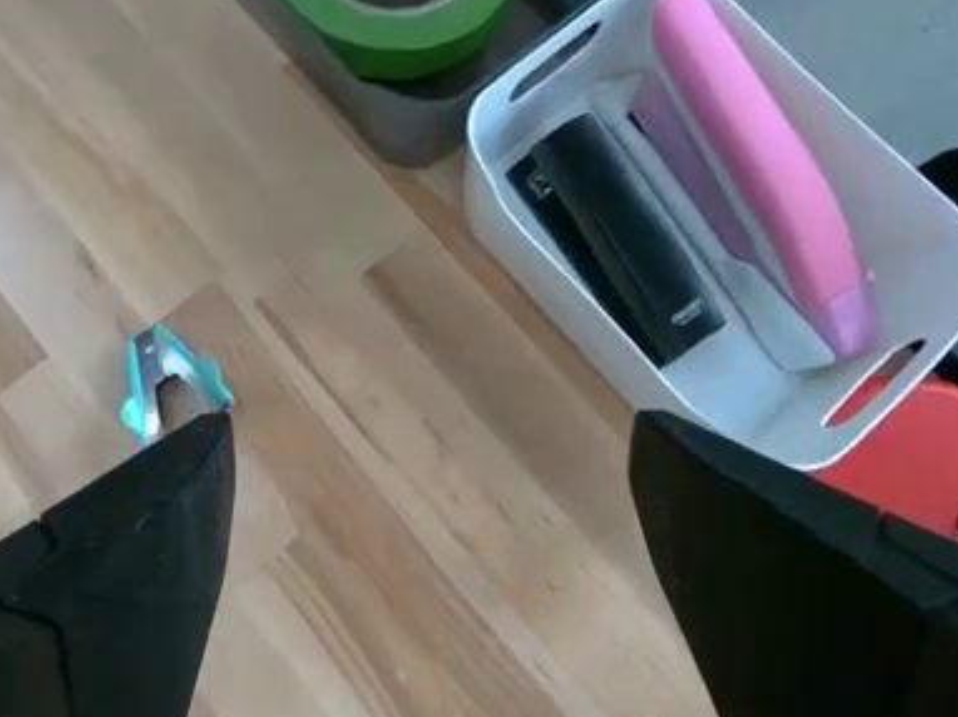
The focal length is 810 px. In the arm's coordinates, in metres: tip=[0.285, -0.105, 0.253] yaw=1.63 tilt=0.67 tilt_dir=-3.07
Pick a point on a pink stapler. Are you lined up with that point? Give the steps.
Pink stapler: at (756, 154)
Where the gripper would land if it went straight down: (395, 527)
Gap right in the picture ~ 0.150 m
Gap up in the picture ~ 0.148 m
Picture right, in the arm's axes = (cos(yaw), sin(yaw)) = (cos(1.63), sin(1.63)) = (-0.059, 0.998)
Picture up, in the arm's axes = (-sin(yaw), cos(yaw)) = (-0.998, -0.059)
Move = gap right * picture right + gap up * picture up = 0.150 * (-0.059, 0.998) + 0.148 * (-0.998, -0.059) = (-0.157, 0.141) m
Goal = tip + move = (0.285, -0.105) + (-0.157, 0.141) = (0.128, 0.036) m
Length of the move = sqrt((-0.157)**2 + 0.141**2) = 0.211 m
Lined up (within 0.02 m)? 0.211 >= 0.02, so no
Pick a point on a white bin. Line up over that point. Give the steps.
White bin: at (919, 229)
Where the gripper would land if it went straight down: (395, 527)
Gap right in the picture ~ 0.220 m
Gap up in the picture ~ 0.119 m
Picture right, in the arm's axes = (cos(yaw), sin(yaw)) = (cos(1.63), sin(1.63)) = (-0.059, 0.998)
Picture up, in the arm's axes = (-sin(yaw), cos(yaw)) = (-0.998, -0.059)
Move = gap right * picture right + gap up * picture up = 0.220 * (-0.059, 0.998) + 0.119 * (-0.998, -0.059) = (-0.132, 0.213) m
Goal = tip + move = (0.285, -0.105) + (-0.132, 0.213) = (0.153, 0.108) m
Length of the move = sqrt((-0.132)**2 + 0.213**2) = 0.251 m
Already lined up (within 0.02 m)? 0.251 >= 0.02, so no
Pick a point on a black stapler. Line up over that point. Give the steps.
Black stapler: at (630, 229)
Where the gripper would land if it went straight down: (395, 527)
Gap right in the picture ~ 0.104 m
Gap up in the picture ~ 0.127 m
Picture right, in the arm's axes = (cos(yaw), sin(yaw)) = (cos(1.63), sin(1.63)) = (-0.059, 0.998)
Picture up, in the arm's axes = (-sin(yaw), cos(yaw)) = (-0.998, -0.059)
Move = gap right * picture right + gap up * picture up = 0.104 * (-0.059, 0.998) + 0.127 * (-0.998, -0.059) = (-0.133, 0.096) m
Goal = tip + move = (0.285, -0.105) + (-0.133, 0.096) = (0.152, -0.009) m
Length of the move = sqrt((-0.133)**2 + 0.096**2) = 0.164 m
Already lined up (within 0.02 m)? 0.164 >= 0.02, so no
